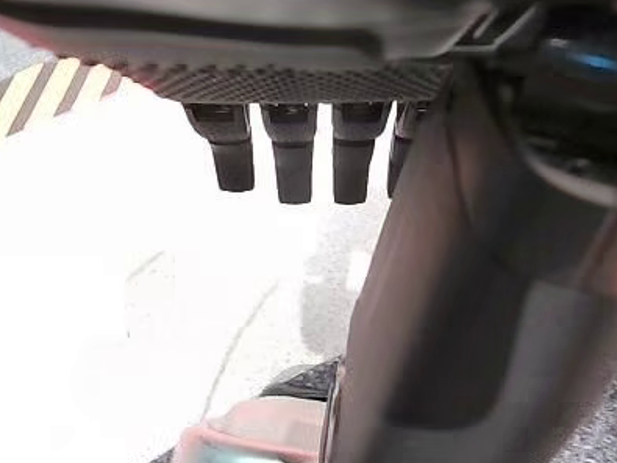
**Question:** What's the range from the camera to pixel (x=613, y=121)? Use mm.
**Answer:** 62 mm

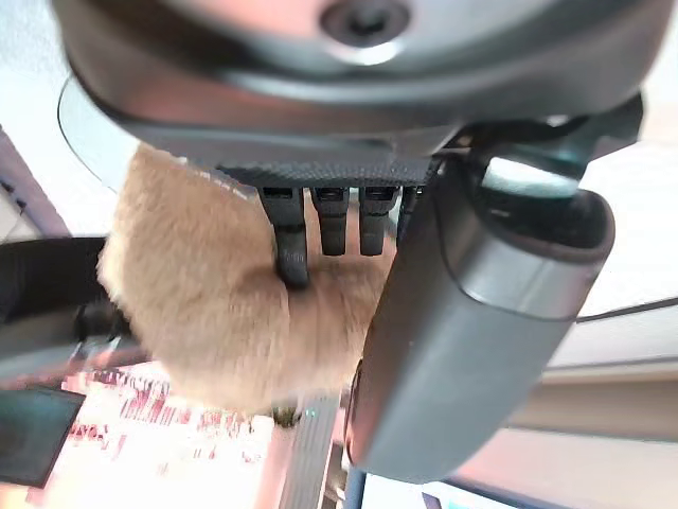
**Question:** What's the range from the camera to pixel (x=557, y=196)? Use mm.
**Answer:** 61 mm

